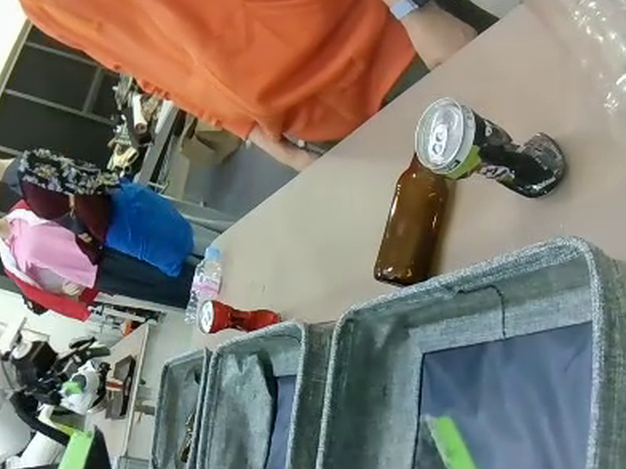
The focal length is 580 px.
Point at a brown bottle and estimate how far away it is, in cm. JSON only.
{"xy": [409, 236], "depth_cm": 55.9}
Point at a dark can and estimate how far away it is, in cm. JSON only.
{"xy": [459, 144], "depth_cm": 38.8}
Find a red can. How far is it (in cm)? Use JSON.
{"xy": [217, 316], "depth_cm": 85.0}
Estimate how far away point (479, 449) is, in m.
0.43
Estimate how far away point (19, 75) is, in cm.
551.3
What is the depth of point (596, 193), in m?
0.39
